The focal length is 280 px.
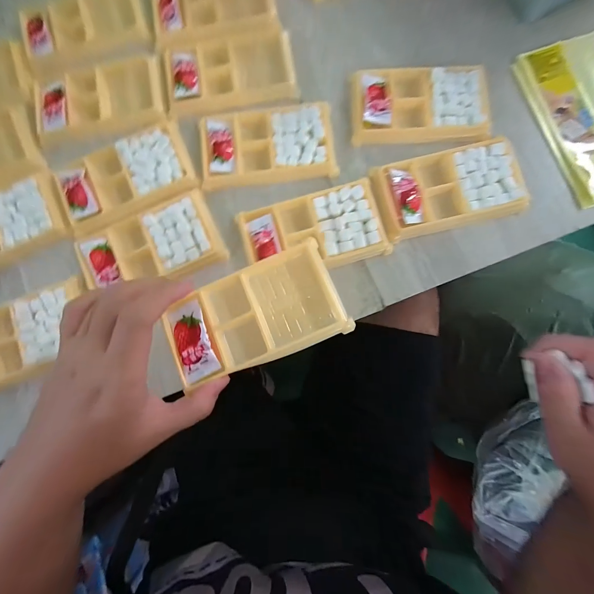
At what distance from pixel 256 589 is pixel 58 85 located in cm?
49.1

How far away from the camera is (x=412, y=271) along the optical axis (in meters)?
0.270

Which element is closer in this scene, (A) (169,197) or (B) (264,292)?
(B) (264,292)

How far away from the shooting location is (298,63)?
0.970 ft

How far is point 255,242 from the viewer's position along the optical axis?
26.9 centimetres

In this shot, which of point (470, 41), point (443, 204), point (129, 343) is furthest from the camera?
point (470, 41)

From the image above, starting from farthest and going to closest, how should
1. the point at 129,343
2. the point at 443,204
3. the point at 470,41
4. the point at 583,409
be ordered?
1. the point at 470,41
2. the point at 443,204
3. the point at 583,409
4. the point at 129,343

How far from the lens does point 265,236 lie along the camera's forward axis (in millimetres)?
267

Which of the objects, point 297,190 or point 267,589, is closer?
point 267,589

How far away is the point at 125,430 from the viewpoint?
176 mm

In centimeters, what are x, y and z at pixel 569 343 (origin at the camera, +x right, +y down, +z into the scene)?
(19.0, 3.2, 19.6)

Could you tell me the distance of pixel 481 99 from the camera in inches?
10.92

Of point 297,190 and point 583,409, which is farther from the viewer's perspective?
point 297,190

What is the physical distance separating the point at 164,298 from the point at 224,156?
17.6 centimetres

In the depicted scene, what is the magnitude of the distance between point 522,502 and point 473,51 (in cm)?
61.7

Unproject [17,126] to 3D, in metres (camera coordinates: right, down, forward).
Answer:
(-0.290, -0.176, 0.290)

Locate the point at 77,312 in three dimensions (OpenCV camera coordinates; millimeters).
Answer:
(-146, 10, 187)

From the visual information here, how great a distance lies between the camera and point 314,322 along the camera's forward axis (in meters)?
0.216

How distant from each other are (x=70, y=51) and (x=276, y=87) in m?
0.227

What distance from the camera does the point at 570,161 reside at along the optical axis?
27.2 centimetres

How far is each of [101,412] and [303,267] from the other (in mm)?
162

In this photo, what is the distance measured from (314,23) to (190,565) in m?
0.539

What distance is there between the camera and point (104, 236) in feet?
0.905
